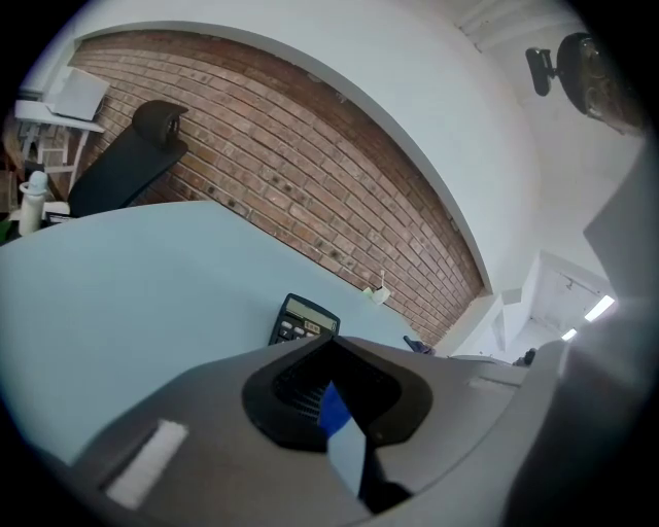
* **measured distance the surface at column 263, row 293 to the calculator at column 303, row 318:** 108 mm
* **camera depth of the calculator at column 303, row 318:** 251 mm
* **range the surface at column 237, row 309 to the surface at column 368, row 143:** 775 mm
* **point-to-point distance the surface at column 310, row 162–the surface at column 440, row 211:** 773 mm
